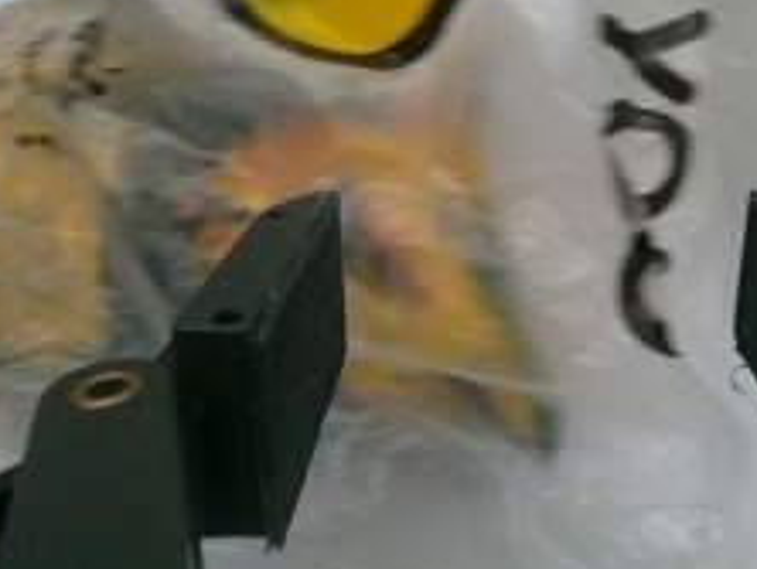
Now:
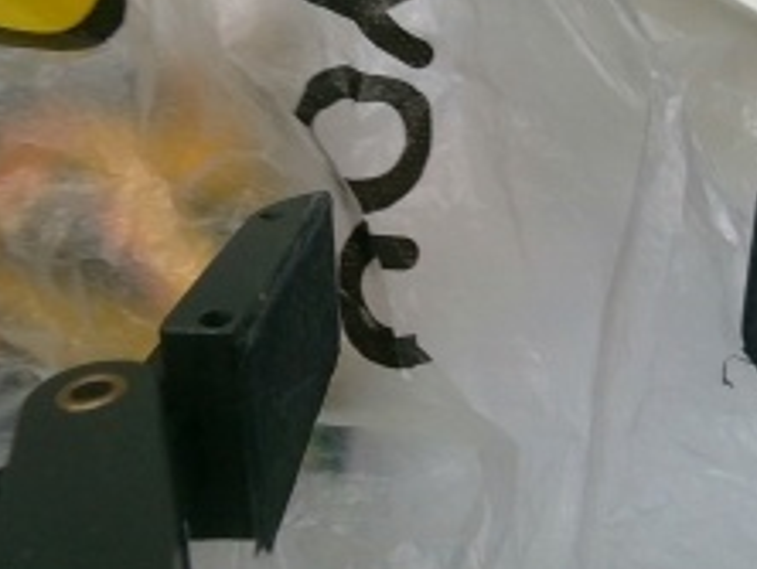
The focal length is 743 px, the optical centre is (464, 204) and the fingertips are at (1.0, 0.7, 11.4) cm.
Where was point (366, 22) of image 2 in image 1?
[640, 63]
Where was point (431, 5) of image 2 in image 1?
[699, 52]
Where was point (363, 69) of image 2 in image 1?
[637, 103]
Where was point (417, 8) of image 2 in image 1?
[686, 54]
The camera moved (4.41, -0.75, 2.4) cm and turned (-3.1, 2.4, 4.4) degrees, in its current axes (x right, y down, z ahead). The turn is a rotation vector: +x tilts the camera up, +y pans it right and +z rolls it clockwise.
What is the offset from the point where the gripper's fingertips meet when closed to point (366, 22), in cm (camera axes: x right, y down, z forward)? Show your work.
Same point in image 1: (640, 63)
Lens distortion: small
Corrected for the turn = (640, 63) rotated by (3.1, -2.4, -4.4) degrees = (597, 10)
Parallax in x = 597 − 366 = 231 px
Pixels from centre = 597 − 464 = 133 px
Depth = (focal length × move right − pixels from centre × move ahead) ÷ parallax = (743 × 4.41 − 133 × 2.4) ÷ 231 = (3276.63 − 319.2) ÷ 231 = 2957.43 ÷ 231 = 12.8 cm
Right of the camera = (x − centre x) × depth ÷ focal length = (366 − 464) × 12.8 ÷ 743 = -1.7 cm
Down from the camera = (y − centre y) × depth ÷ focal length = (22 − 204) × 12.8 ÷ 743 = -3.1 cm
Offset = (right, down, depth) − fingertips = (-1.7, -3.1, 12.8) − (1.0, 0.7, 11.4) = (-2.7, -3.8, 1.4) cm
If I closed now, would that point be between the fingertips? no
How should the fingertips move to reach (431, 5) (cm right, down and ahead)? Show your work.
Same point in image 1: (699, 52)
Lens distortion: small
Corrected for the turn = (699, 52) rotated by (3.1, -2.4, -4.4) degrees = (654, -5)
Parallax in x = 654 − 431 = 223 px
Pixels from centre = 654 − 464 = 190 px
Depth = (focal length × move right − pixels from centre × move ahead) ÷ parallax = (743 × 4.41 − 190 × 2.4) ÷ 223 = (3276.63 − 456) ÷ 223 = 2820.63 ÷ 223 = 12.6 cm
Right of the camera = (x − centre x) × depth ÷ focal length = (431 − 464) × 12.6 ÷ 743 = -0.6 cm
Down from the camera = (y − centre y) × depth ÷ focal length = (5 − 204) × 12.6 ÷ 743 = -3.4 cm
Offset = (right, down, depth) − fingertips = (-0.6, -3.4, 12.6) − (1.0, 0.7, 11.4) = (-1.6, -4.1, 1.2) cm
If I closed now, would that point be between the fingertips? no
